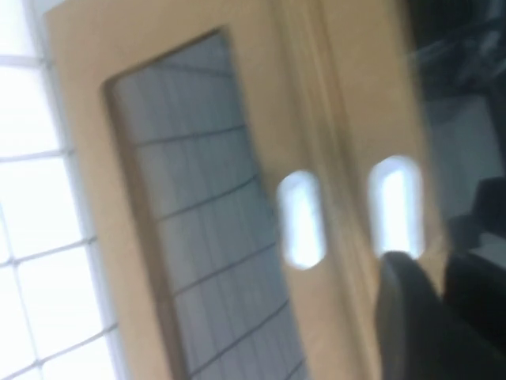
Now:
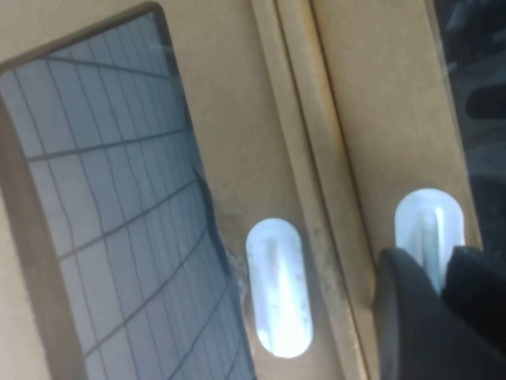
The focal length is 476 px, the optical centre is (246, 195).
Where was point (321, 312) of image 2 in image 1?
[325, 230]
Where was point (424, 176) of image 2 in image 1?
[387, 138]
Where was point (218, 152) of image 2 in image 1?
[258, 128]
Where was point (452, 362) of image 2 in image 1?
on the gripper
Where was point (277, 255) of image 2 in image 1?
[296, 193]
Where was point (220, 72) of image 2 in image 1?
[259, 77]
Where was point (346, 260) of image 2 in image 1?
[339, 194]
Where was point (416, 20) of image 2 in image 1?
[378, 39]
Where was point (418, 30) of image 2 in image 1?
[380, 45]
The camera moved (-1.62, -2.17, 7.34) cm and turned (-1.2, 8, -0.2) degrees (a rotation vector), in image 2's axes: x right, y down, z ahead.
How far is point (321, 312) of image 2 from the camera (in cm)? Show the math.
In image 1: (325, 230)
Lens distortion: small
Corrected for the turn = (325, 230) rotated by (1.2, -8, 0.2) degrees = (258, 220)
Parallax in y = 220 − 312 = -92 px
Pixels from centre = 220 − 195 = 25 px
Depth = (focal length × move down − pixels from centre × move ahead) ÷ parallax = (476 × (-2.17) − 25 × 7.34) ÷ (-92) = (-1032.92 − 183.5) ÷ (-92) = -1216.42 ÷ (-92) = 13.2 cm
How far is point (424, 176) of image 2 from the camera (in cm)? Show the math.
In image 1: (387, 138)
Lens distortion: small
Corrected for the turn = (387, 138) rotated by (1.2, -8, 0.2) degrees = (318, 130)
Parallax in x = 318 − 424 = -106 px
Pixels from centre = 318 − 246 = 72 px
Depth = (focal length × move right − pixels from centre × move ahead) ÷ parallax = (476 × (-1.62) − 72 × 7.34) ÷ (-106) = (-771.12 − 528.48) ÷ (-106) = -1299.6 ÷ (-106) = 12.3 cm
